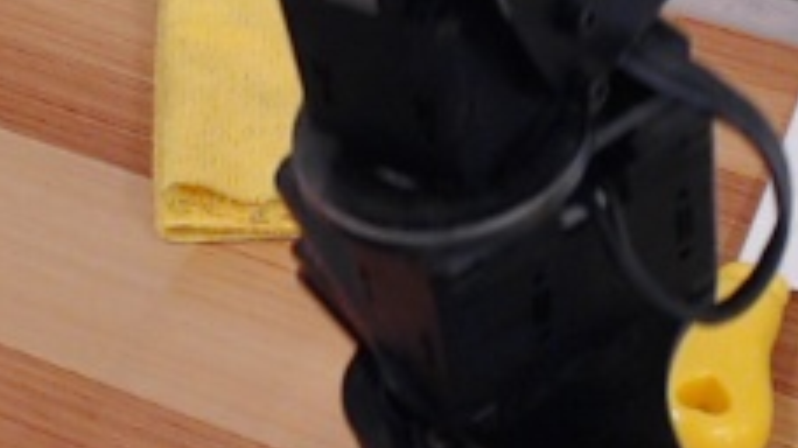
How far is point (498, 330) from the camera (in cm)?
29.1
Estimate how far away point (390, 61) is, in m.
0.258
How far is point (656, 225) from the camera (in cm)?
29.4
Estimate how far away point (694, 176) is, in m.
0.292
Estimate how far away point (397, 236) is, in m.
0.269
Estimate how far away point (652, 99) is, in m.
0.278
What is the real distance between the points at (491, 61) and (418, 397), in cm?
6.8
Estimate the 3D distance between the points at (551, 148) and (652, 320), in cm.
4.7
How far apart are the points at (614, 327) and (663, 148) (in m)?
0.031
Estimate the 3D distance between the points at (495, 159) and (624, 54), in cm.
2.1
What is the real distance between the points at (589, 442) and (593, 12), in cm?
6.9
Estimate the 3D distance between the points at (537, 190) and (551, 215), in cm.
1.3
